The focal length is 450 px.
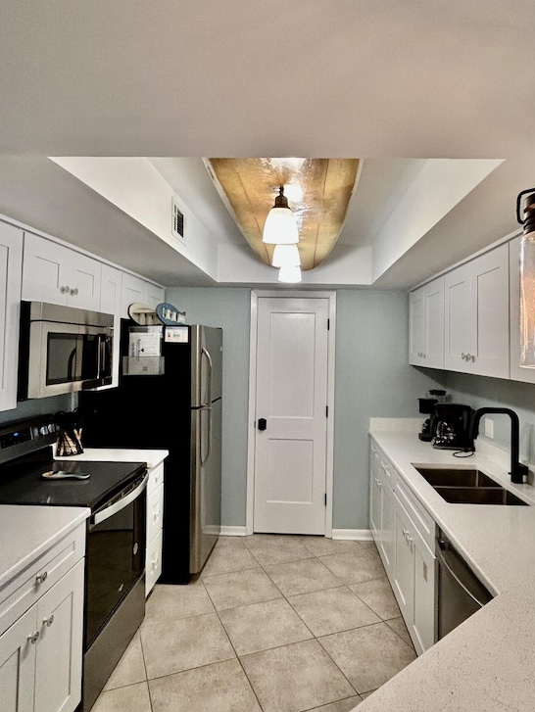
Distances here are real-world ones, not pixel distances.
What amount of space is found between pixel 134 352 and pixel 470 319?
7.14 feet

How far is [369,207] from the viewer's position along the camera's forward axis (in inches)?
106

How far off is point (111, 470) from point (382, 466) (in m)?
1.91

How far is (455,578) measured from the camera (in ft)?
5.58

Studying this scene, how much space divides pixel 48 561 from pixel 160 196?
163 centimetres

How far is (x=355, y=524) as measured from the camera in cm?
401

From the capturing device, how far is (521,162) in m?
1.21

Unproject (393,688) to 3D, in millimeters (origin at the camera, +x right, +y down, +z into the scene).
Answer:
(261, 684, 950)

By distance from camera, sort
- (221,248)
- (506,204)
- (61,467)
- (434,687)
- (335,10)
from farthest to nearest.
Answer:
(221,248)
(61,467)
(506,204)
(434,687)
(335,10)

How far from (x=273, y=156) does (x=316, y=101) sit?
1.01 ft

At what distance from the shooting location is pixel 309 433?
406cm

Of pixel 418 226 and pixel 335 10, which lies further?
pixel 418 226

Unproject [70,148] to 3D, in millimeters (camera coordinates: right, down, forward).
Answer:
(-531, -561, 1215)

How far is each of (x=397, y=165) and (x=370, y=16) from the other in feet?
4.70

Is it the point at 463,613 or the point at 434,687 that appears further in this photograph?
the point at 463,613

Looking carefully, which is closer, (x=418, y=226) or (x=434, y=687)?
(x=434, y=687)

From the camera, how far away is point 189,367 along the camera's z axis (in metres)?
3.19

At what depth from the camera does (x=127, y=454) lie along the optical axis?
9.95ft

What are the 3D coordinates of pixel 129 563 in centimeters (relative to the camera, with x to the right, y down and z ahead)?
(-74, 111, 249)

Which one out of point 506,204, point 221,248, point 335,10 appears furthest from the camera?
point 221,248

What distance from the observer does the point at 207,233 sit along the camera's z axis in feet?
10.8

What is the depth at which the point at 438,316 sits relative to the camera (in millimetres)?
3021

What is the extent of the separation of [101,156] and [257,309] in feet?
9.22
